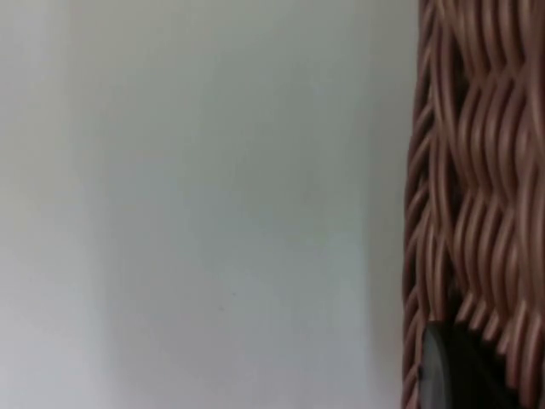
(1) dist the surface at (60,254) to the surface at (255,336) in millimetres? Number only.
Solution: 92
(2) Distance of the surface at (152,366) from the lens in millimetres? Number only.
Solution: 225
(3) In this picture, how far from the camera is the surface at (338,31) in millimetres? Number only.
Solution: 246
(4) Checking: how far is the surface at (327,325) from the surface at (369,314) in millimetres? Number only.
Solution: 23
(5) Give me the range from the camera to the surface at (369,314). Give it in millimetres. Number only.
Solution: 261
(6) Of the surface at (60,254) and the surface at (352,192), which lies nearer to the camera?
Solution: surface at (60,254)
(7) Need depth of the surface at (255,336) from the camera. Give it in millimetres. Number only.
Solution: 241
